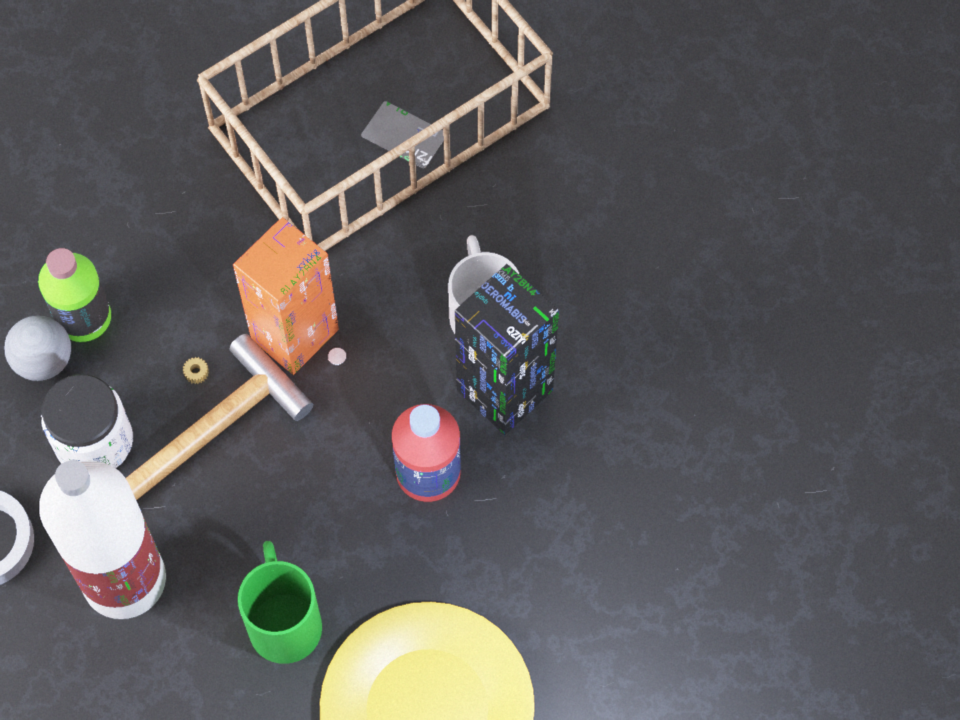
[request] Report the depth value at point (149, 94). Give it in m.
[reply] 2.48
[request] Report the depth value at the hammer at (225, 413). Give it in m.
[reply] 2.29
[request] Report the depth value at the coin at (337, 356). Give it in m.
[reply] 2.34
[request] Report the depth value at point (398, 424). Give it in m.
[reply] 2.19
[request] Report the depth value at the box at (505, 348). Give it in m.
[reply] 2.12
